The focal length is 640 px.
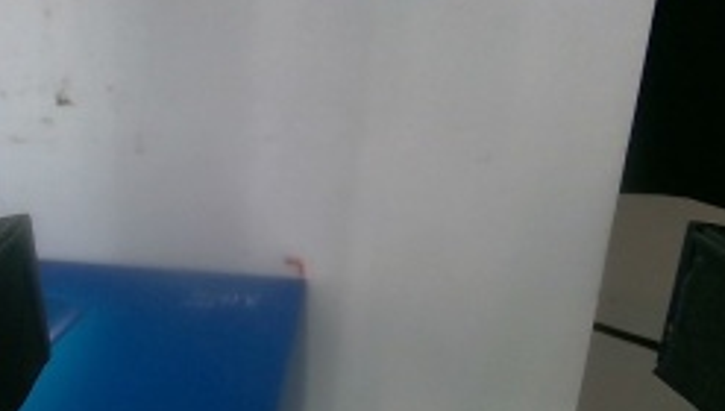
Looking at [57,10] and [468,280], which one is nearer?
[57,10]

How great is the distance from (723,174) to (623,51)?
0.652 ft

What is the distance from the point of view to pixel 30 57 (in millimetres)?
281

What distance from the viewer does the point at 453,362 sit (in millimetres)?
328

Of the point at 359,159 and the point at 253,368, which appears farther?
the point at 359,159

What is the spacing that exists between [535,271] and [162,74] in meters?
0.196

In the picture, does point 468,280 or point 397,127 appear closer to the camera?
point 397,127

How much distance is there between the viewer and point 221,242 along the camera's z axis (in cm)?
30.9

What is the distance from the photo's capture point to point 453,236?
307 millimetres

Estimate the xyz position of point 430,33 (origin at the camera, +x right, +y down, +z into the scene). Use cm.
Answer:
(2.8, -7.3, 27.8)

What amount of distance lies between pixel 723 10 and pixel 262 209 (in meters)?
0.299

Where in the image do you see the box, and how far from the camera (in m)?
(151,380), 0.224 m

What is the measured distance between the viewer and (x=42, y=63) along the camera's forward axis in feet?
0.925

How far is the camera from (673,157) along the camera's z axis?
1.417ft

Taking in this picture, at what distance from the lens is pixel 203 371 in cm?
23.3

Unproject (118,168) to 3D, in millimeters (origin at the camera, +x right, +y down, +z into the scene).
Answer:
(-118, -18, 297)

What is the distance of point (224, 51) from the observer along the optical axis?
28.0cm

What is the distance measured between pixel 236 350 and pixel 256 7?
0.479 feet
